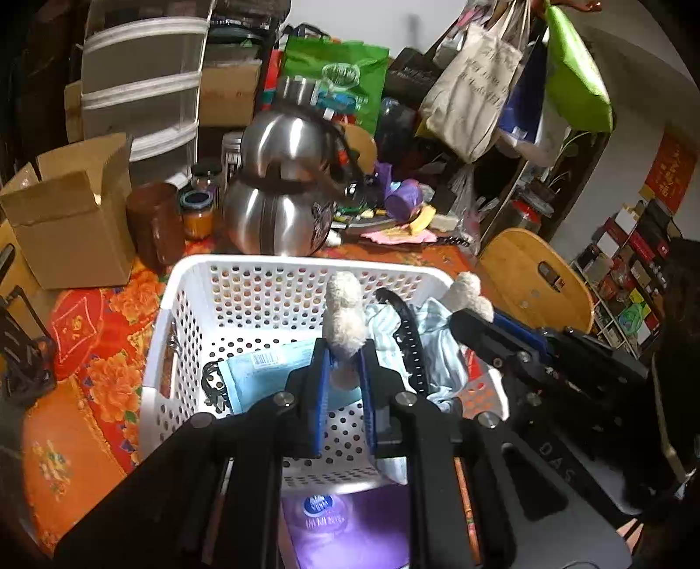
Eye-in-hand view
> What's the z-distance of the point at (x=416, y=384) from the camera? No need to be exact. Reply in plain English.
130 millimetres or so.
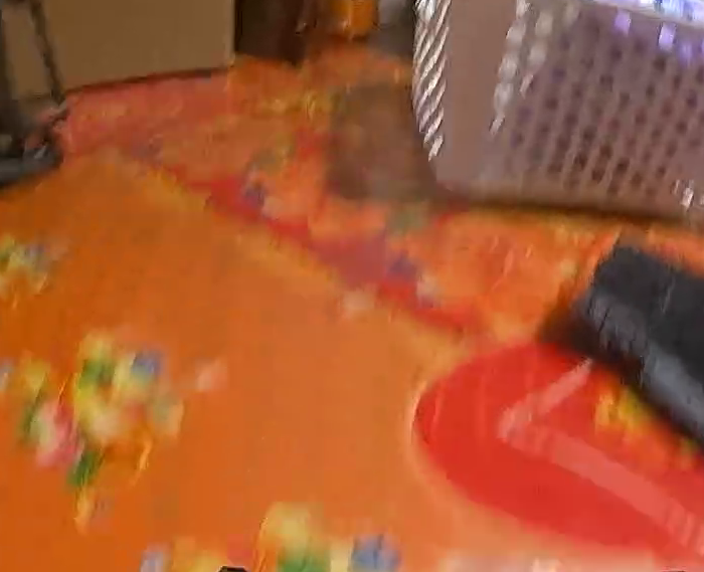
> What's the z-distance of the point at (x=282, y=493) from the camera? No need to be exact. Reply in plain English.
177 millimetres or so.
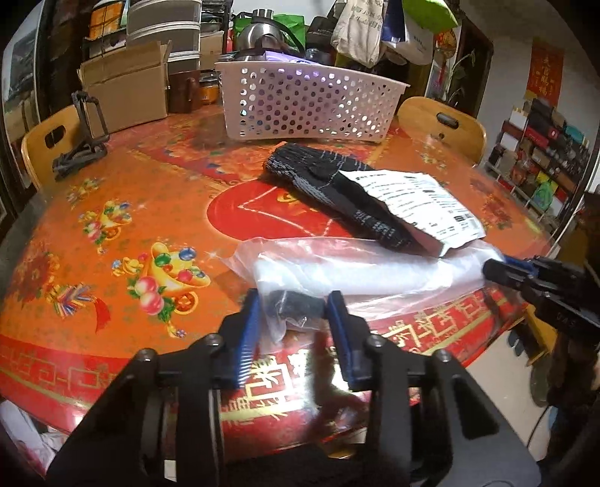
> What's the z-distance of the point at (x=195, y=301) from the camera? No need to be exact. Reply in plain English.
131 millimetres or so.
